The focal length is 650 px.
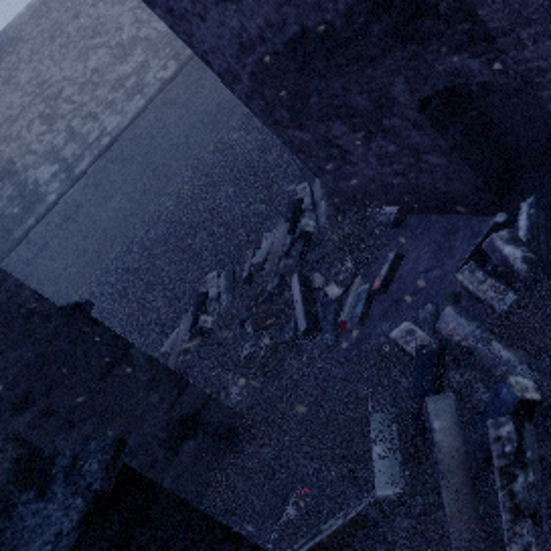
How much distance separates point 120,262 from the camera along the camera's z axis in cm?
1966

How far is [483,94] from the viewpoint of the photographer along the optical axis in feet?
17.3

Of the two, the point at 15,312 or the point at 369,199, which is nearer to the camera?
the point at 15,312

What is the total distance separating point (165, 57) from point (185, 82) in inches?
50.1

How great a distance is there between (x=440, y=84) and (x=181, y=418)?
3.54 meters

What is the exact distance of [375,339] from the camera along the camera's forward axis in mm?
6169

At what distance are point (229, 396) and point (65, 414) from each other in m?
2.01

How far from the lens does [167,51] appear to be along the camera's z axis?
27.2m

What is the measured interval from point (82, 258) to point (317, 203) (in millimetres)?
19357

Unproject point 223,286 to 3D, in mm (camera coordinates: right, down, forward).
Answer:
(-690, 179, 9577)

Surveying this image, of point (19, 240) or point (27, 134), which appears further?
point (27, 134)

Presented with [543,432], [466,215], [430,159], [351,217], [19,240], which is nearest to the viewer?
[543,432]

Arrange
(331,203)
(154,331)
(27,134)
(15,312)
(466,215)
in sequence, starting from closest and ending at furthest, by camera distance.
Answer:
(15,312) → (466,215) → (331,203) → (154,331) → (27,134)

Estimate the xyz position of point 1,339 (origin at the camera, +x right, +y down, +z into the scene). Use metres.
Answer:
(-2.06, 0.50, 5.22)

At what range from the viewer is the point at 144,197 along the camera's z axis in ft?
88.8

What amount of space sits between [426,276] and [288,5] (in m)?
2.74

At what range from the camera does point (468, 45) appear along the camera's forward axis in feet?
13.8

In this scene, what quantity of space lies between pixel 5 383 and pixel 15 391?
0.10m

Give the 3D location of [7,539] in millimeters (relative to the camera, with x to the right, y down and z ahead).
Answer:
(-842, 851, 2159)

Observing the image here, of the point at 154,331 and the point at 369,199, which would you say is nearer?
the point at 369,199

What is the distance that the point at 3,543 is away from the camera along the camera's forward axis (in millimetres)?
2148

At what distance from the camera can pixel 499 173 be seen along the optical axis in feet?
18.7

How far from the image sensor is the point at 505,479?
10.3 feet
